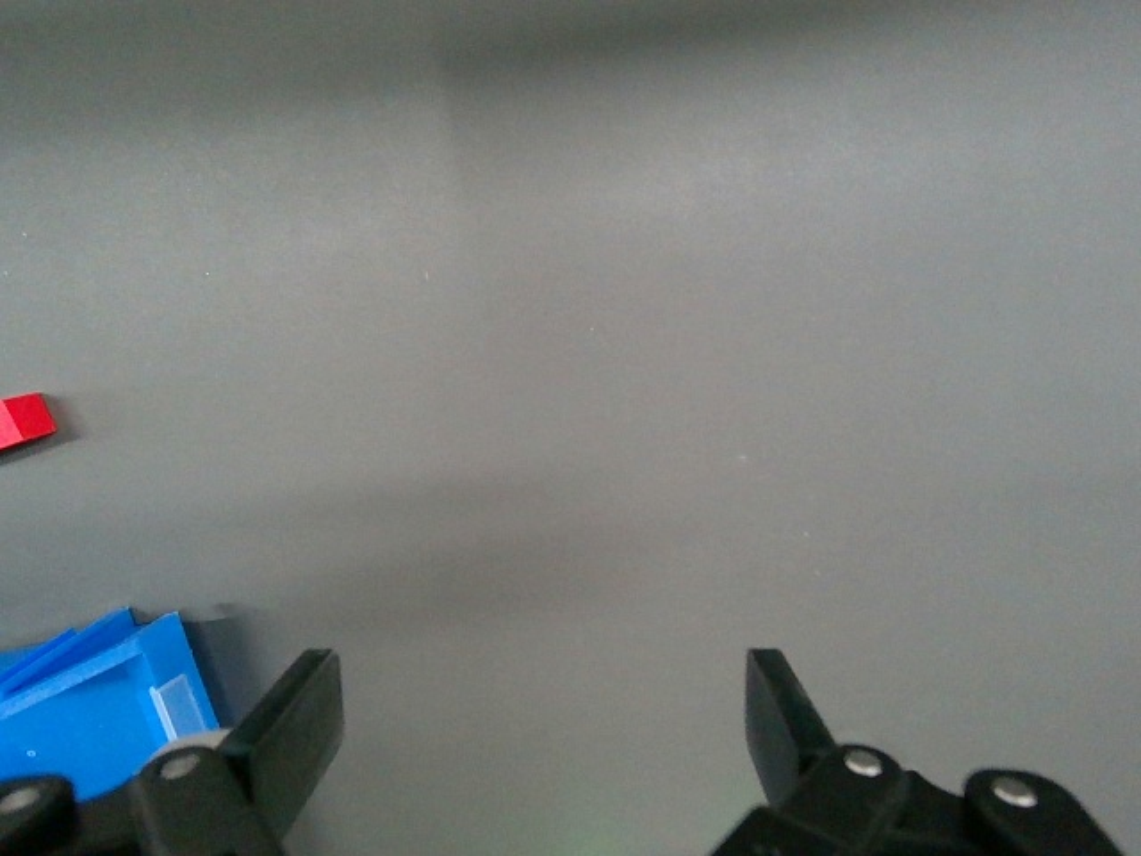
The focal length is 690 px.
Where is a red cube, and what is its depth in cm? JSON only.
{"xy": [25, 419], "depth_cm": 55.6}
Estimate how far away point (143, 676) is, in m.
0.550
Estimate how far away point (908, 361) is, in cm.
54.4
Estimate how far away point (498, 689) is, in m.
0.623
